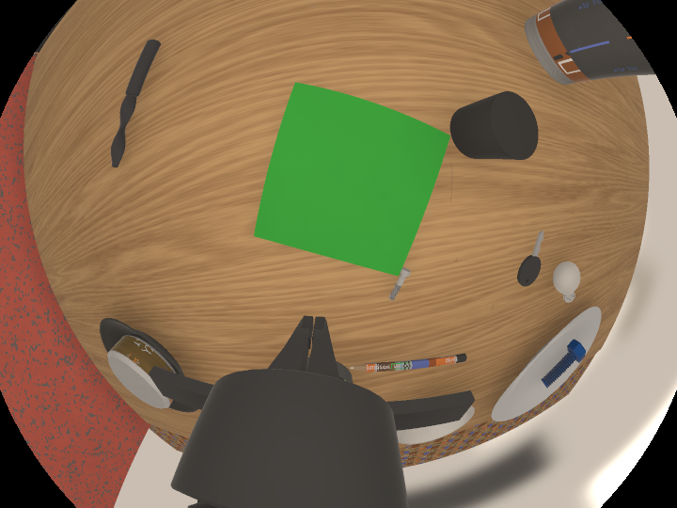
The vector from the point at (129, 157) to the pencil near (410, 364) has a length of 26.8 cm.
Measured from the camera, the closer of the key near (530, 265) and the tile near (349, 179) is the tile.
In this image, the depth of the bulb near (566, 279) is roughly 12.0 cm.
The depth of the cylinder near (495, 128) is 7.0 cm.
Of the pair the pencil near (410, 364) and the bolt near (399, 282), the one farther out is the pencil.
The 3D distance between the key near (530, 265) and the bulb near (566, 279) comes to 4.2 cm.
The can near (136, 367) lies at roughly 12.7 cm from the camera.
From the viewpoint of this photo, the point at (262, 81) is 9.5 cm away.
